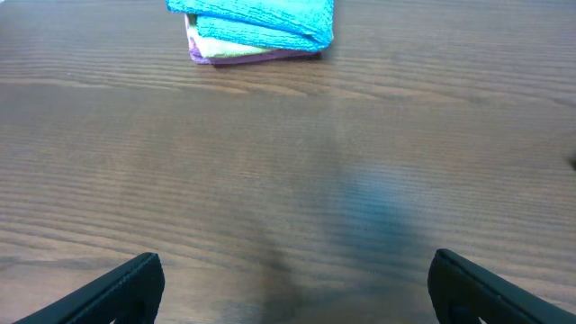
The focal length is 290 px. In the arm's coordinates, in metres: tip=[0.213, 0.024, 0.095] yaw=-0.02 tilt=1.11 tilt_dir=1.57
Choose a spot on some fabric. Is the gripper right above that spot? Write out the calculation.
Fabric: at (276, 23)
Spot straight below the gripper: (292, 320)
Error right in the picture ≈ -0.015 m
Error up in the picture ≈ 0.244 m
Picture right, in the arm's axes = (cos(yaw), sin(yaw)) = (cos(-0.02), sin(-0.02)) = (1.000, -0.020)
Picture up, in the arm's axes = (-sin(yaw), cos(yaw)) = (0.020, 1.000)
Move = error right × picture right + error up × picture up = -0.015 × (1.000, -0.020) + 0.244 × (0.020, 1.000) = (-0.010, 0.244) m
Target = tip + move = (0.213, 0.024) + (-0.010, 0.244) = (0.203, 0.268) m
Distance to move = √((-0.010)² + 0.244²) = 0.244 m
Lined up (within 0.02 m)? 0.244 ≥ 0.02, so no
